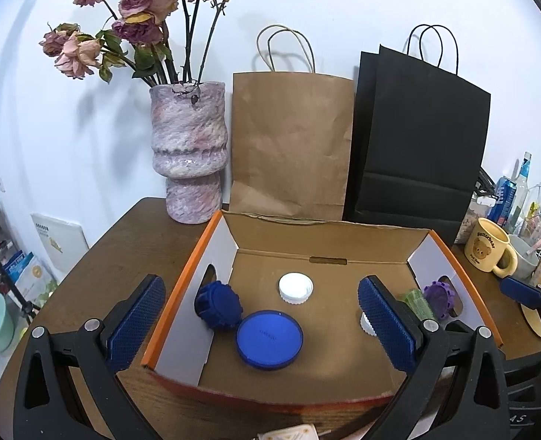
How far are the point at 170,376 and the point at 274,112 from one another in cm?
36.1

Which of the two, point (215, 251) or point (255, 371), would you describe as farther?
point (215, 251)

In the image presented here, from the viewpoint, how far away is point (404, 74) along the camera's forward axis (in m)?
0.24

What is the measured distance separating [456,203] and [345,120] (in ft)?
0.86

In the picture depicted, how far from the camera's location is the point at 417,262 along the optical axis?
300 mm

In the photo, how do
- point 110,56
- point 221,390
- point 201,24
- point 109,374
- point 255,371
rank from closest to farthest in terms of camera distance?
point 109,374
point 221,390
point 255,371
point 110,56
point 201,24

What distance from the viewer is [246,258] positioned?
321 mm

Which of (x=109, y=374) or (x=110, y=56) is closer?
(x=109, y=374)

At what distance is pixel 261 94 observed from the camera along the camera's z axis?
12.88 inches

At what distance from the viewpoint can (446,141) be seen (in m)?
0.27

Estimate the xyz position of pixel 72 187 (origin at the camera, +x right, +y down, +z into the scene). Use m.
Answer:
(-0.599, -0.089, 0.497)

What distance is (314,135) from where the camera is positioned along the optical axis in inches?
13.22

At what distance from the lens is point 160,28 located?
0.585 feet

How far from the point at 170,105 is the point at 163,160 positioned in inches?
3.37

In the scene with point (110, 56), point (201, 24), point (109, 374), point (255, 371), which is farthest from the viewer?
point (201, 24)

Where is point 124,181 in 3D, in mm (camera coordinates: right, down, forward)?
(-356, -92, 472)

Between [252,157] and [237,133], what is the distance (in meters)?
0.05

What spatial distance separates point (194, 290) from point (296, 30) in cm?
42.4

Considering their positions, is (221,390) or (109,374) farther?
(221,390)

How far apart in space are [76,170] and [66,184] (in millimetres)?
88

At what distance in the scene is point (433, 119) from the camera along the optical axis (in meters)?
0.26

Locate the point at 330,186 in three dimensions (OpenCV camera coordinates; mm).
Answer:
(99, -55, 366)

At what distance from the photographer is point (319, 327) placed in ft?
0.76
